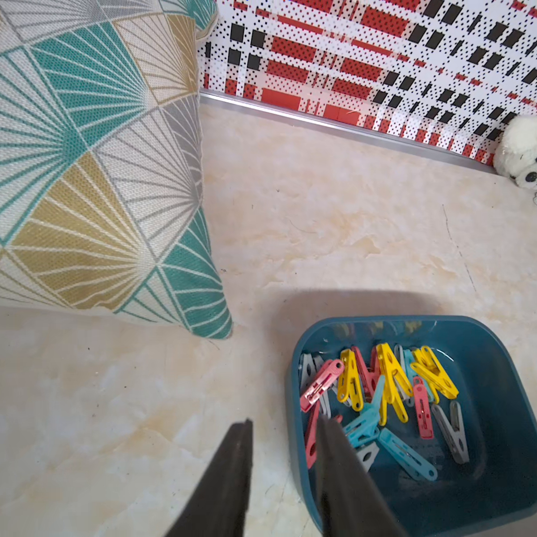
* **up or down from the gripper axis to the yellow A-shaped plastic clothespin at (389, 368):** Down
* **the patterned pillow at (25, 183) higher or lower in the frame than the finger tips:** Higher
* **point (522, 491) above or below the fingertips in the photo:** Below
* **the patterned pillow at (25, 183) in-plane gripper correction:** Left 5.7 inches / up 1.9 inches
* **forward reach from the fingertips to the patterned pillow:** 4.3 inches
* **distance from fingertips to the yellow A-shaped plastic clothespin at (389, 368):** 10.0 inches
